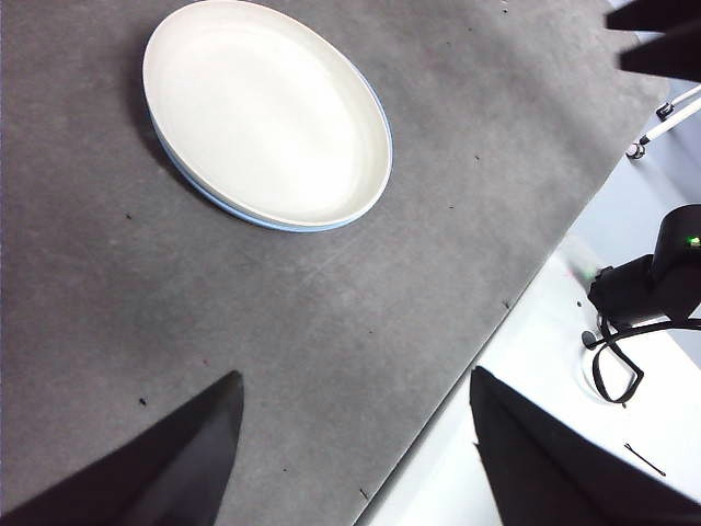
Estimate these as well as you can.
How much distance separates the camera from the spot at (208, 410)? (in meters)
0.099m

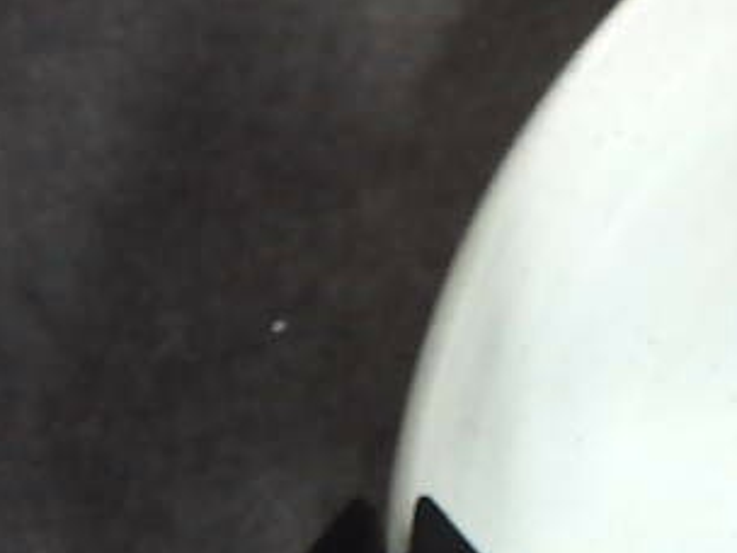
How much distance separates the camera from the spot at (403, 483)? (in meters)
0.132m

